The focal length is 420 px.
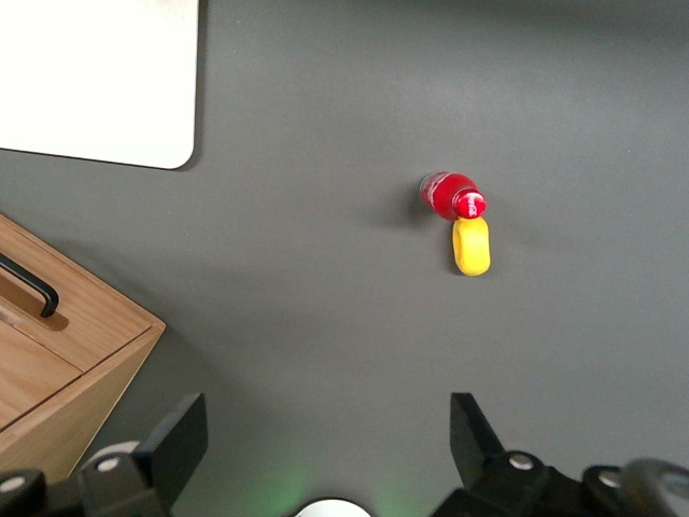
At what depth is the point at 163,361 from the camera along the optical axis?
0.622m

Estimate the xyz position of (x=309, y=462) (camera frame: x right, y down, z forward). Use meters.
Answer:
(-0.063, 0.322, 0.652)

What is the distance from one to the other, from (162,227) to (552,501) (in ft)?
1.913

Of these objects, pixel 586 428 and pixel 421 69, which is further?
pixel 586 428

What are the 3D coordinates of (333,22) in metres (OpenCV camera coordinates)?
(-0.020, -0.293, 0.508)

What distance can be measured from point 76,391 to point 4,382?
0.202 ft

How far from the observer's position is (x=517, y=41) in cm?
50.5

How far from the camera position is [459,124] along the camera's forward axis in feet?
1.738

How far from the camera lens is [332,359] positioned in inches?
24.06

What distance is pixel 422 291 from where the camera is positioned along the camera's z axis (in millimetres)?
583

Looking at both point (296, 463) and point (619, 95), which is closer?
point (619, 95)

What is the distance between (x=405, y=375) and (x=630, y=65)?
0.500 meters

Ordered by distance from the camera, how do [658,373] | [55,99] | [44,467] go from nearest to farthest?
[44,467] → [55,99] → [658,373]

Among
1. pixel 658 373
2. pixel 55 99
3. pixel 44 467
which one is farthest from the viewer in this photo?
pixel 658 373

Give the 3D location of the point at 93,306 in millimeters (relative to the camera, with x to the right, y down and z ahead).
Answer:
(-336, 62, 540)

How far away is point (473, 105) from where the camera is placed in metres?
0.523

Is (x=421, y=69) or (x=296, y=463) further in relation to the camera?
(x=296, y=463)

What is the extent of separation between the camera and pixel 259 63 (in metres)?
0.523

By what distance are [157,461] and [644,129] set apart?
63.2 centimetres

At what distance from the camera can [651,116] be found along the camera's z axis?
1.700 ft

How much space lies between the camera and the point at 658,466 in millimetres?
124

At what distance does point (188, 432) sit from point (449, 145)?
0.490 m

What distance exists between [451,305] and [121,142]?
0.502m
